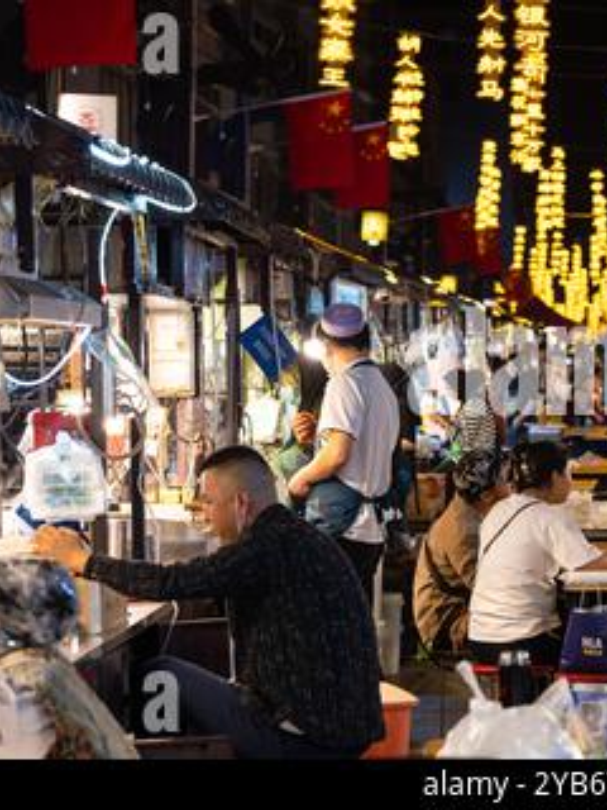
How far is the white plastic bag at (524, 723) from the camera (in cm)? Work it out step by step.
Edges: (436, 752), (584, 755)
Real span ≈ 37.5 cm
Span in pixels = √((584 − 436)² + (755 − 752)²) = 148 px
Focal length ≈ 2020 px
Depth = focal length × real span / span in pixels = 2020 × 37.5 / 148 = 511.8 cm
